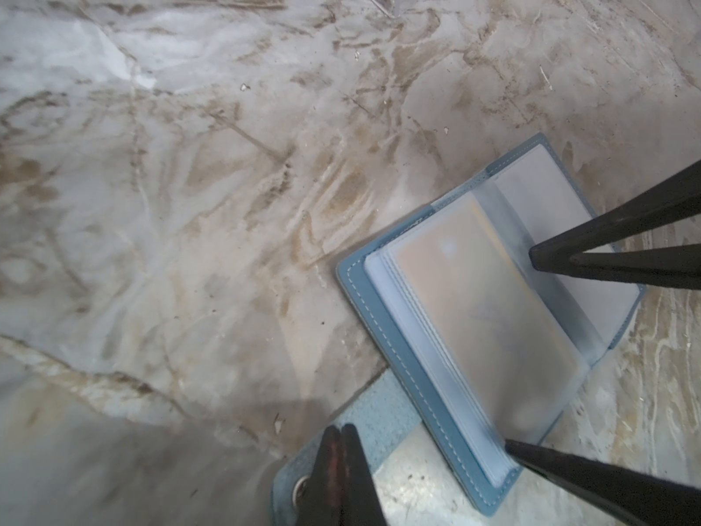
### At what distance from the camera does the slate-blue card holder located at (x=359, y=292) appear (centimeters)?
11.2 centimeters

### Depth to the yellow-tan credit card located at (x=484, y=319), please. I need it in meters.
0.126 meters

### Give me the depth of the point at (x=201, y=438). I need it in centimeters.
8.6 centimeters

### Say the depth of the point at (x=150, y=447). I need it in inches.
3.2 inches

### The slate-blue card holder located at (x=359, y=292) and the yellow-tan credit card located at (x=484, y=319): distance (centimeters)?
5.6 centimeters

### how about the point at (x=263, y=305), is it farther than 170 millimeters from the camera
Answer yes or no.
no

